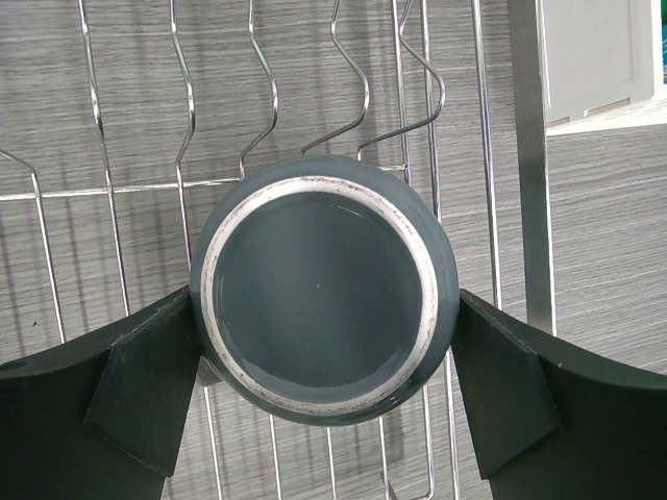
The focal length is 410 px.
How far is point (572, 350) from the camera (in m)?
0.088
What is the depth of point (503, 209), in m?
0.266
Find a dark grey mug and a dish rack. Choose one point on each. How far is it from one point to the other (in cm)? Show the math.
Dark grey mug: at (325, 280), depth: about 11.9 cm
Dish rack: at (409, 28), depth: about 24.3 cm
Gap across the image: about 14.9 cm
Depth gap = 24.3 - 11.9 = 12.4 cm
Total distance = sqrt(gap across the image^2 + depth gap^2) = sqrt(14.9^2 + 12.4^2) = 19.4 cm
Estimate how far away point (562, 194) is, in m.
0.276
